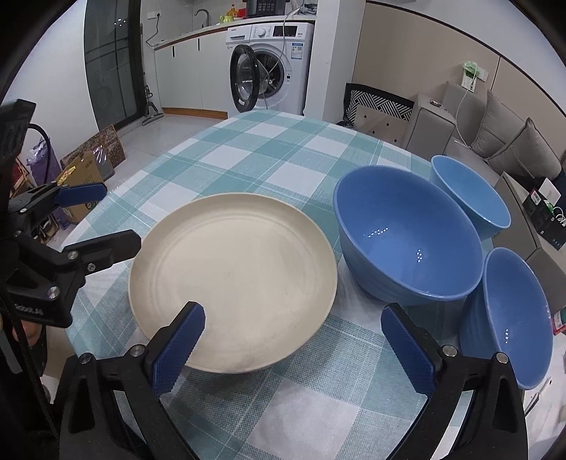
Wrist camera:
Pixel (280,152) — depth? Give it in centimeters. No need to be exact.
40
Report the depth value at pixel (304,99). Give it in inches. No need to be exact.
45
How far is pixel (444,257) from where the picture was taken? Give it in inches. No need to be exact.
8
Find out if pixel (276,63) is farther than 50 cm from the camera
yes
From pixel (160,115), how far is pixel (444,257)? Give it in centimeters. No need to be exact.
270
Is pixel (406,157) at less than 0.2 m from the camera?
no
